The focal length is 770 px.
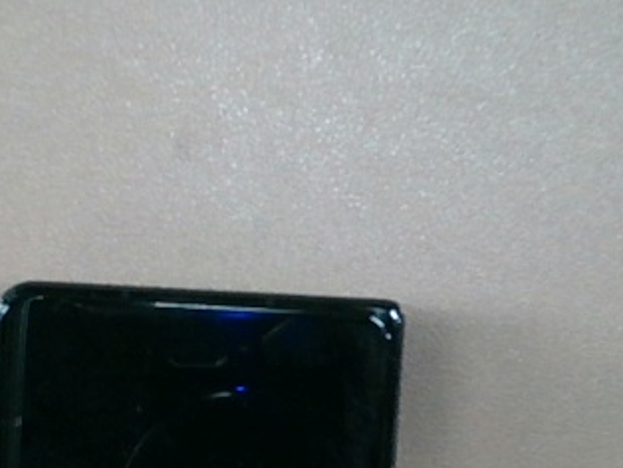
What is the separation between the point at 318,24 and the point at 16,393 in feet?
0.272

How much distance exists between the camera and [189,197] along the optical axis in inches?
5.44

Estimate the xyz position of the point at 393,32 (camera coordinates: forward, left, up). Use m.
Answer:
(0.142, -0.014, 0.035)

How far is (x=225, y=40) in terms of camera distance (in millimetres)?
139

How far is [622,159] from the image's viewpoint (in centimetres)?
14.5

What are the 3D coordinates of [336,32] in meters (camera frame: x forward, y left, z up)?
(0.141, -0.004, 0.035)

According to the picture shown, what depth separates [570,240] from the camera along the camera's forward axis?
144mm

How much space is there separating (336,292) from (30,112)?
64 mm

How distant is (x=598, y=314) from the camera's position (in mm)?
144

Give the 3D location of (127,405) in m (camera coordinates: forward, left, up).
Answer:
(0.124, 0.031, -0.029)

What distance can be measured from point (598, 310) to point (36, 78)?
0.360 ft

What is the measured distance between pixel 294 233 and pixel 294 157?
1.3cm

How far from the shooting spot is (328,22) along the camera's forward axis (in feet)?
0.462

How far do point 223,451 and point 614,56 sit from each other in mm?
98

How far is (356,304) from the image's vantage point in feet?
0.420

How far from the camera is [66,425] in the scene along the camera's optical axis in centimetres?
12.3

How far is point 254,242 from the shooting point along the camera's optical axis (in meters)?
0.139
